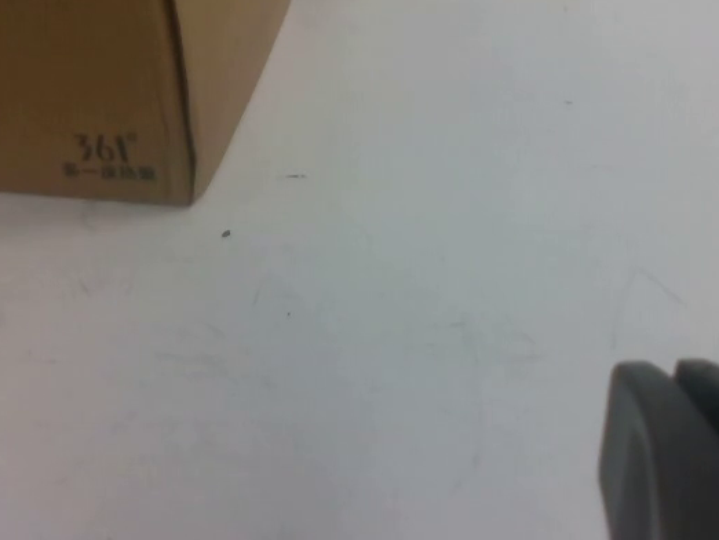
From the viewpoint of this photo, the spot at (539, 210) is 34 cm away.
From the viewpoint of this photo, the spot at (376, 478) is 24 cm away.
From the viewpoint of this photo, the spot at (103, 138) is 32 cm away.
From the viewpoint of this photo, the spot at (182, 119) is 31 cm away.
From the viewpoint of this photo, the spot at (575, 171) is 36 cm away.
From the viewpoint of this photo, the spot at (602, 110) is 39 cm away.
